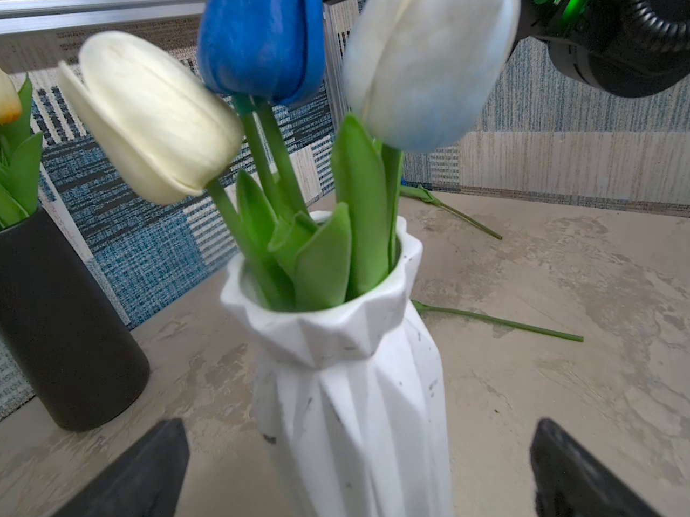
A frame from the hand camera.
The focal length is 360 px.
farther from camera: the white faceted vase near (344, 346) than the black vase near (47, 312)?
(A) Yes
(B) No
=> B
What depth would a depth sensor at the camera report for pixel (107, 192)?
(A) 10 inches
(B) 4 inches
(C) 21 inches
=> C
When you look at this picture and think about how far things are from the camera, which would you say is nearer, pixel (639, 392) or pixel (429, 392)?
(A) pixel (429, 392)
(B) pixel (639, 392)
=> A
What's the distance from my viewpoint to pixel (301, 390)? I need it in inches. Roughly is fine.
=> 5 inches.
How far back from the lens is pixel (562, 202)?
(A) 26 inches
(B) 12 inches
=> A
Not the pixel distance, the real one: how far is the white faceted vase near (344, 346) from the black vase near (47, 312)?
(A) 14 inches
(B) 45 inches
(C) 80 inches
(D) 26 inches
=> A
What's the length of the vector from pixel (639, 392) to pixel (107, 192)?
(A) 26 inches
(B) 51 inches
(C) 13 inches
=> A
